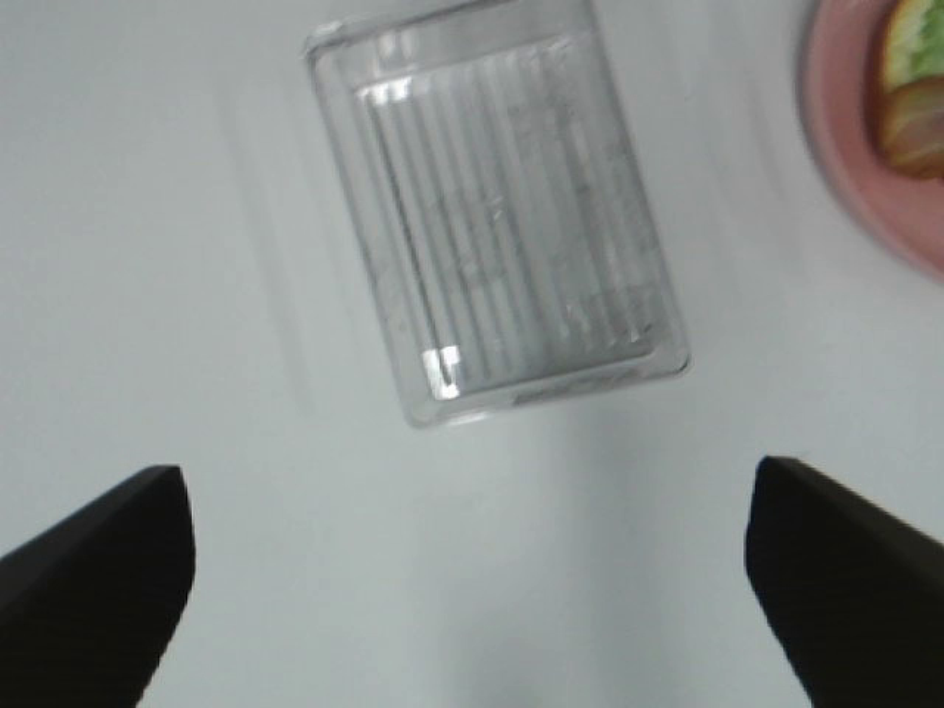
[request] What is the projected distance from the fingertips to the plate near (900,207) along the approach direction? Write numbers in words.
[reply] twenty-four centimetres
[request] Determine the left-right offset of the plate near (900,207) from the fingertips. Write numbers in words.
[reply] twenty-one centimetres to the right
